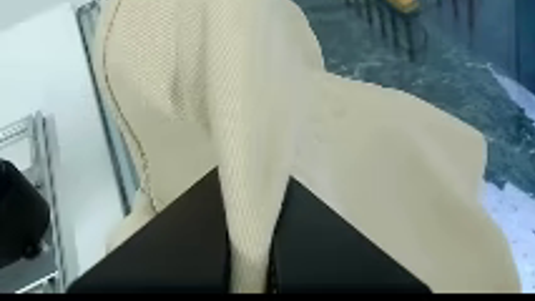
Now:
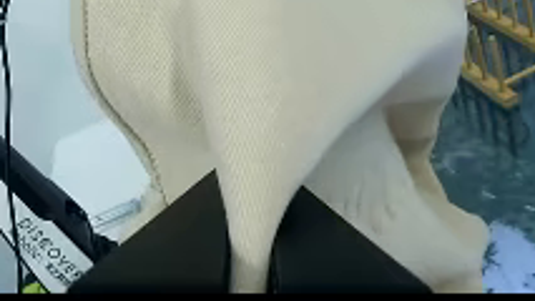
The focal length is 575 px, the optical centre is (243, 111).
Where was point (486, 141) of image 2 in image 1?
[389, 49]
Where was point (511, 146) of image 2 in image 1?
[410, 53]
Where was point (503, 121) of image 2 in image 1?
[403, 28]
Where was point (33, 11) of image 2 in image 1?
out of view
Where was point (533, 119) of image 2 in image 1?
[432, 24]
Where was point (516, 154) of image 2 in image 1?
[415, 60]
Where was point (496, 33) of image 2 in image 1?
out of view
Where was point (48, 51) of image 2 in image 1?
out of view
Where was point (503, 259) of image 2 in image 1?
hidden
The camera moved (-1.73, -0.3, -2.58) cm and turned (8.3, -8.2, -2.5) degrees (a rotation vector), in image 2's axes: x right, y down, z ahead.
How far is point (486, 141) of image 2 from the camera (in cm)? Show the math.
In image 1: (389, 49)
Lens distortion: small
Without the rotation = (389, 49) rotated by (-8.3, 8.2, 2.5) degrees = (481, 140)
Parallax in x = 481 - 486 = -5 px, too small to triangulate
Depth: about 72.7 cm
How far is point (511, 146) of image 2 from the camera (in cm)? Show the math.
In image 1: (410, 53)
Lens distortion: small
Without the rotation = (410, 53) rotated by (-8.3, 8.2, 2.5) degrees = (504, 145)
Parallax in x = 504 - 511 = -7 px, too small to triangulate
Depth: about 70.4 cm
